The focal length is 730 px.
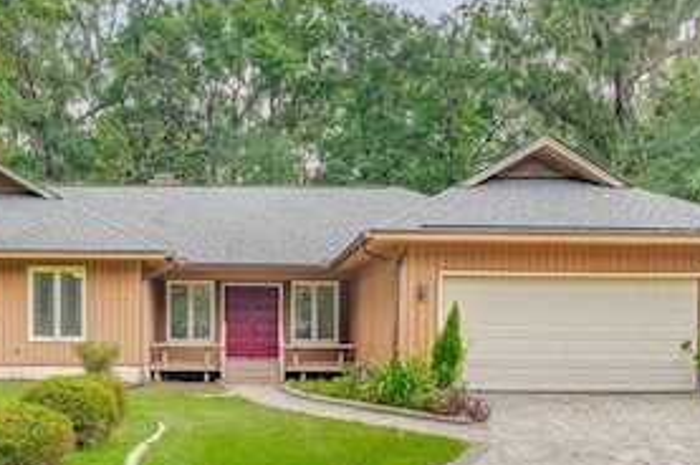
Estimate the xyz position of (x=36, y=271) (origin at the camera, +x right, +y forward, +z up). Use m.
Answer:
(-6.09, 13.57, -0.74)

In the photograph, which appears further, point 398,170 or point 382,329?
point 398,170

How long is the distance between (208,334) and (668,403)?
9098 millimetres

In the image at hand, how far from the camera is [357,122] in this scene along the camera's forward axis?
2737cm

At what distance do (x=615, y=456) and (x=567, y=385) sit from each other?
5.08 metres

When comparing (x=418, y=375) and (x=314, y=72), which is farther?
(x=314, y=72)

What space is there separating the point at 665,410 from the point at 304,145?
69.3 ft

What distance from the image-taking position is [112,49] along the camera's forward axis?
29.1m

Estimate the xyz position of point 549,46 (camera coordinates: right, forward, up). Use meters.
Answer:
(5.85, 24.78, 5.43)

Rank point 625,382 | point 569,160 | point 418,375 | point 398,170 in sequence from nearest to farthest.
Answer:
point 418,375
point 625,382
point 569,160
point 398,170

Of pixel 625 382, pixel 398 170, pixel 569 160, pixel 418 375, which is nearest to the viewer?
pixel 418 375

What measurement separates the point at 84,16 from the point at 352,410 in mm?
24981

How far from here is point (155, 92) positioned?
2990 cm

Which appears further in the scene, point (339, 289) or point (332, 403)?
point (339, 289)

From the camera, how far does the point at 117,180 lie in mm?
28770

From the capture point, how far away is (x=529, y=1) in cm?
2584

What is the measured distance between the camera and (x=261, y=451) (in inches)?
289

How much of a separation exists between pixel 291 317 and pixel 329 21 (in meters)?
17.5

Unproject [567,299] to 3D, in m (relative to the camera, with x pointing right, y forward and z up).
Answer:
(3.64, 13.22, -1.24)

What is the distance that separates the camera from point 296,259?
16.2 m

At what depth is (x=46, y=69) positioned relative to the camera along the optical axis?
28127 mm

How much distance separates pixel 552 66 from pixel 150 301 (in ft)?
51.4

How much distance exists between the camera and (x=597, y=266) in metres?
13.3
